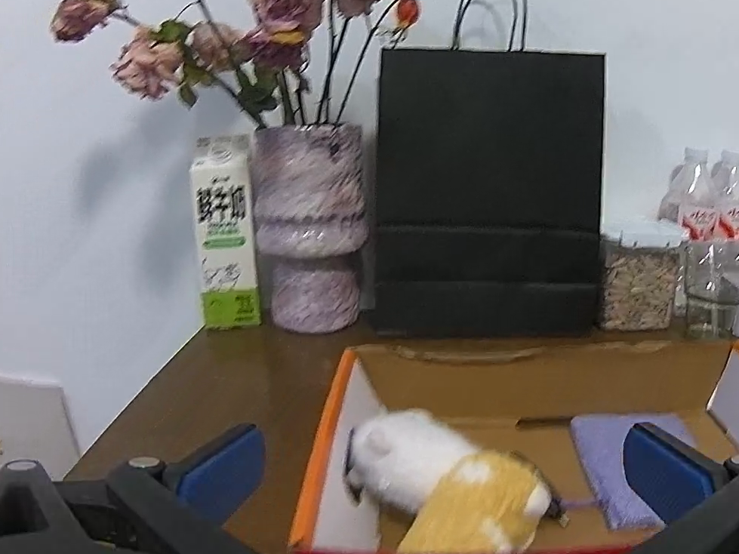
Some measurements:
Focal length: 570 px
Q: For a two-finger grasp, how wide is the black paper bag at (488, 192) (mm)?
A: 258 mm.
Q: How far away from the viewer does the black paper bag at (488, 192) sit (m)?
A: 0.62 m.
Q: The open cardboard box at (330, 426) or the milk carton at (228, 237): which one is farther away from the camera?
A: The milk carton.
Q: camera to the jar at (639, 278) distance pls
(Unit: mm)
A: 650 mm.
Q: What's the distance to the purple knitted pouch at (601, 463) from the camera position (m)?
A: 0.39 m.
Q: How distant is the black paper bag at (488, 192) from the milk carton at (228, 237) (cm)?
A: 31 cm.
